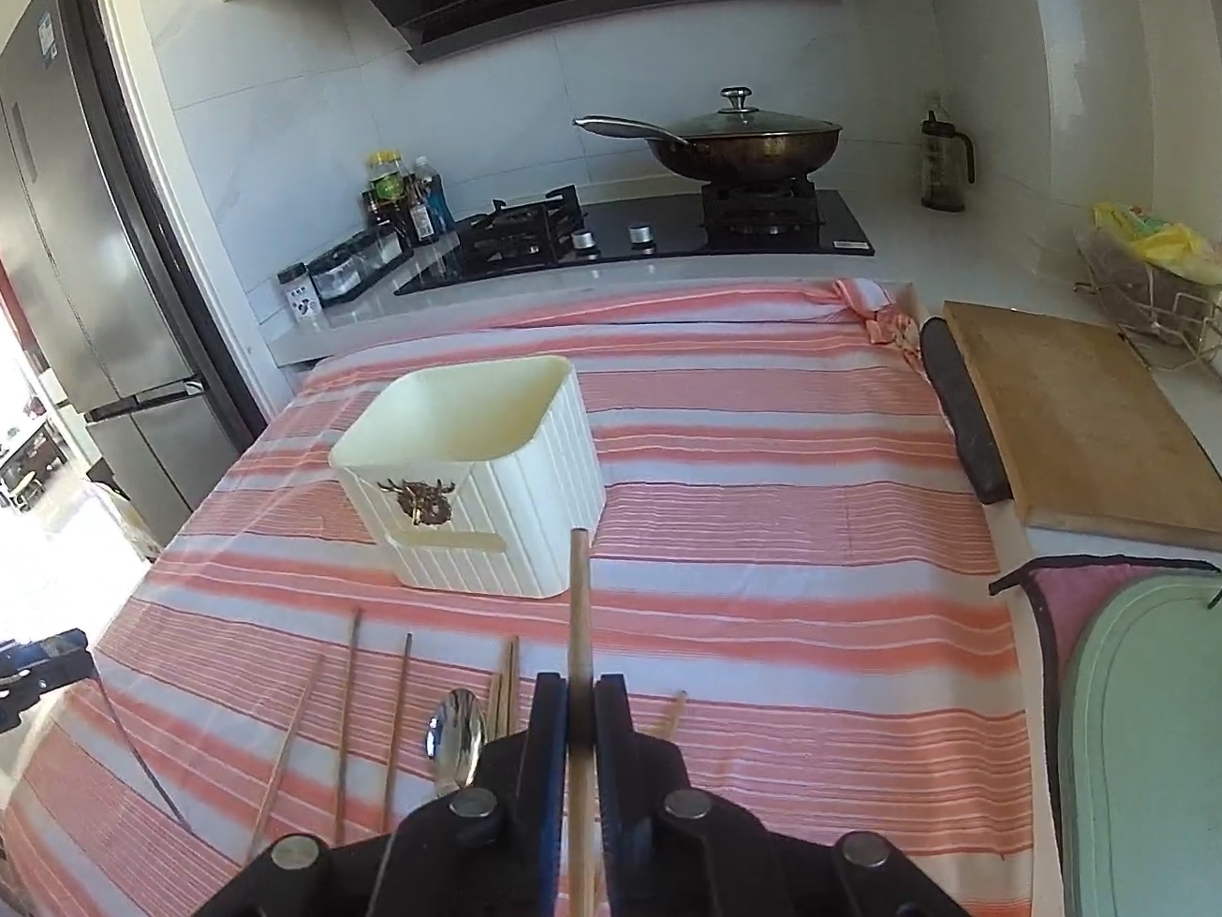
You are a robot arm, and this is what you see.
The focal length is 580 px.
Looking through the camera, the lidded pan near (734, 140) is about 25 inches away.
Looking through the camera, the cream ribbed holder near (483, 488) is about 13 inches away.
Looking through the camera, the dark roll near (960, 412) is about 15 inches away.
The real-world width of the cream ribbed holder near (483, 488) is close to 7 inches.
